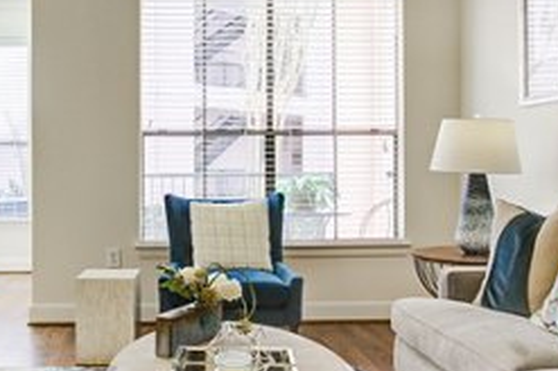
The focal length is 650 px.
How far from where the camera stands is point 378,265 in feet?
14.9

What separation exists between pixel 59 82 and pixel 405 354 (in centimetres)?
268

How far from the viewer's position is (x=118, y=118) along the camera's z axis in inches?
165

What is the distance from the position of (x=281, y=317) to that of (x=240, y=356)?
1709 mm

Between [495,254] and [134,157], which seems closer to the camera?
[495,254]

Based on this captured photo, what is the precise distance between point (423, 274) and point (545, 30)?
142 cm

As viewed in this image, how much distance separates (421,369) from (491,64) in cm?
217

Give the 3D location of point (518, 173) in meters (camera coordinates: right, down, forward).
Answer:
(1.20, -0.07, 3.60)

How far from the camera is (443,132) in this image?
3.60 meters

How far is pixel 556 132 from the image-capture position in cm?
356

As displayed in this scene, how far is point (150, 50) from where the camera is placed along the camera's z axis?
14.2 ft

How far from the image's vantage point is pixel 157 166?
439 centimetres

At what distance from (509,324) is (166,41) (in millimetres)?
2817

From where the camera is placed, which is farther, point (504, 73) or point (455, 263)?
point (504, 73)

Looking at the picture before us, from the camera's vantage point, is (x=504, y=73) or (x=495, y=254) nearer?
(x=495, y=254)

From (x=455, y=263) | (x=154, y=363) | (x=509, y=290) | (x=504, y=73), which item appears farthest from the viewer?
(x=504, y=73)

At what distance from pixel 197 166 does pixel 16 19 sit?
3186 millimetres

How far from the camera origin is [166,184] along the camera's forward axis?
14.5 feet

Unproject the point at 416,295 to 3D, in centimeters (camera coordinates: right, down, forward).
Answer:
(89, 73, 459)

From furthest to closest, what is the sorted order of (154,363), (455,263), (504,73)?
(504,73)
(455,263)
(154,363)

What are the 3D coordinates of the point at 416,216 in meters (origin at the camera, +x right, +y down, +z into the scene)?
(0.89, 0.20, 4.59)

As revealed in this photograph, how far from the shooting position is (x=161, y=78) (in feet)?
14.3

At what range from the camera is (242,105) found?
14.7 ft
